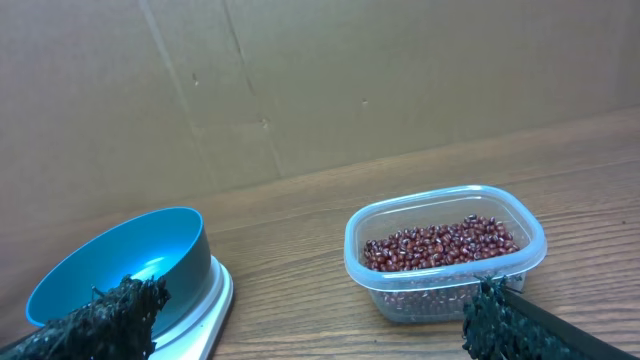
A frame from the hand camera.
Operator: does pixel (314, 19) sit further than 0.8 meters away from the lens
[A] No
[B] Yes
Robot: A
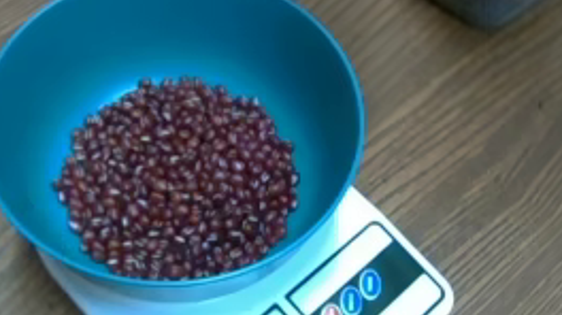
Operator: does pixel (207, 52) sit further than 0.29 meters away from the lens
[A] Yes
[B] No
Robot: A
